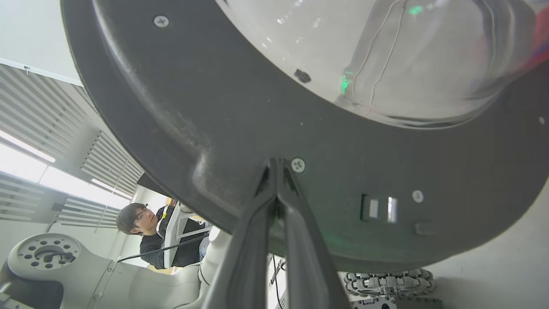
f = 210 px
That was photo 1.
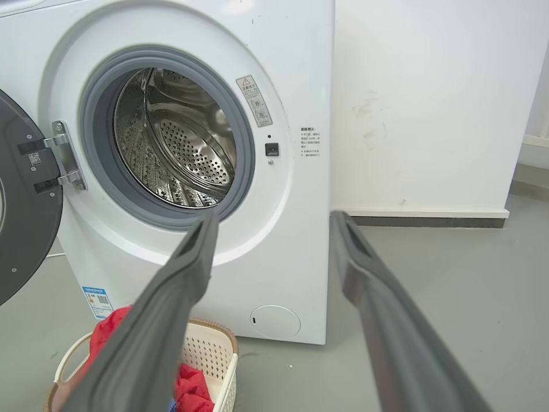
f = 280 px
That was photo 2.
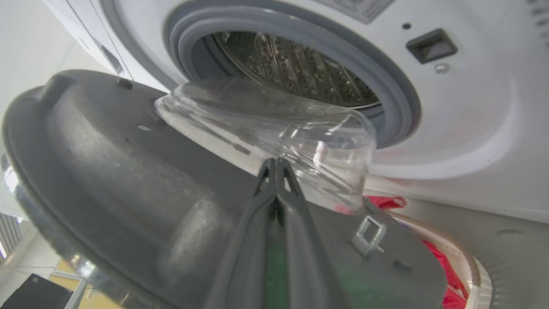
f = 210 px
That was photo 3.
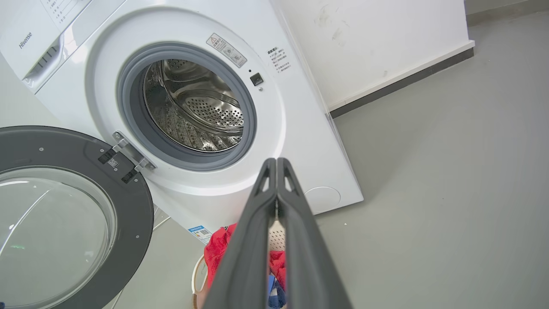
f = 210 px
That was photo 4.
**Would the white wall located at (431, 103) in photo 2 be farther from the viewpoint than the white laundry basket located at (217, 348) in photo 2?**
yep

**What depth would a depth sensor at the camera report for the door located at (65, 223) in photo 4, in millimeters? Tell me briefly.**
Maybe 457 mm.

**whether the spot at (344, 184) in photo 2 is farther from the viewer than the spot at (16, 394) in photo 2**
yep

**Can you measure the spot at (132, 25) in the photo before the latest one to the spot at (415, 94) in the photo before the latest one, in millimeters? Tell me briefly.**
Close to 310 mm.

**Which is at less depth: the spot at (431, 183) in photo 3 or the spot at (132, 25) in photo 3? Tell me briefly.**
The nearer one is the spot at (132, 25) in photo 3.

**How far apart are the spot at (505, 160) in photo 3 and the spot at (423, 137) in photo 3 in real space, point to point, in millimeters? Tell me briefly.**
Just about 75 mm.

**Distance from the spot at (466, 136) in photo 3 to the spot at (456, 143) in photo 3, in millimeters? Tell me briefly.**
Around 23 mm.

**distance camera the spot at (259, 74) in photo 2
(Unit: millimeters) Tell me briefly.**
I'd estimate 424 mm.

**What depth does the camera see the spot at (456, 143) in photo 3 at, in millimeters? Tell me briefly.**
223 mm.

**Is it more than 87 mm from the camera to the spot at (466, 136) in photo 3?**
yep

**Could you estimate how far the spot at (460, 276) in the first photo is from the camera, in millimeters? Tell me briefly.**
452 mm or so.

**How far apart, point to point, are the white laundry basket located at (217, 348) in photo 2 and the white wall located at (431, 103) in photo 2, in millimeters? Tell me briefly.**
Around 951 mm.

